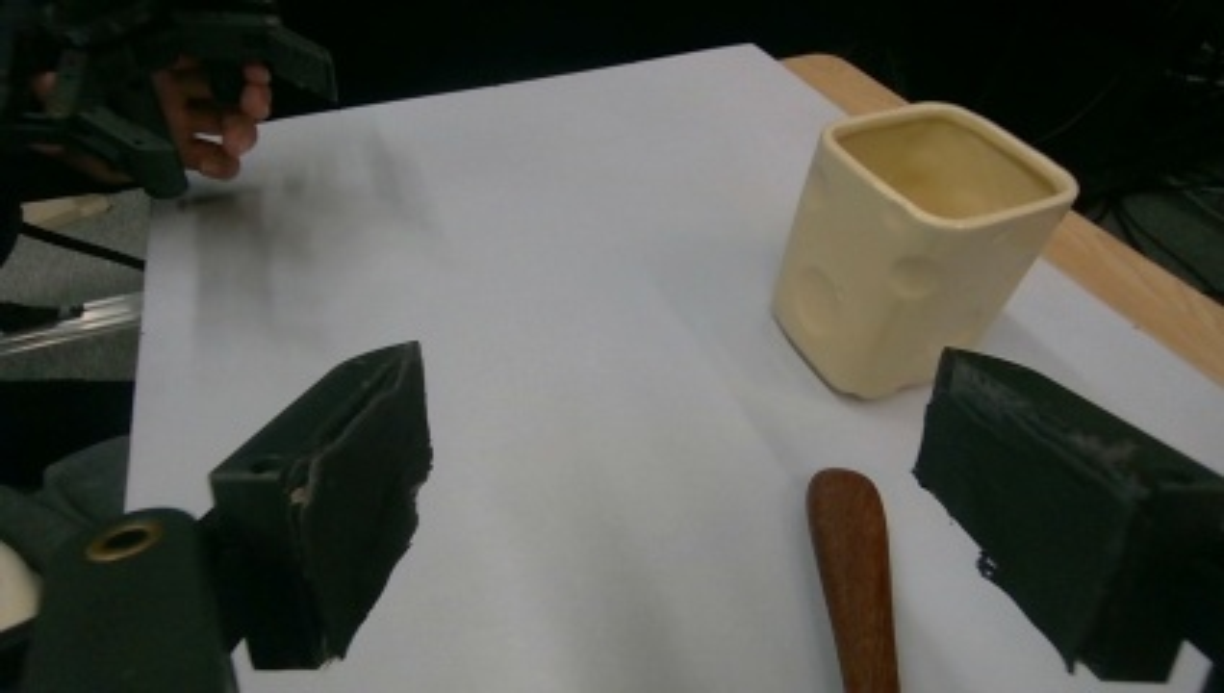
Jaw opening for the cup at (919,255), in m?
0.104 m
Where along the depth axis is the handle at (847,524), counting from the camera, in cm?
24.4 cm
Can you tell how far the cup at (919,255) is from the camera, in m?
0.235 m
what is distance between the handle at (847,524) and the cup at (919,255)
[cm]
10.6 cm
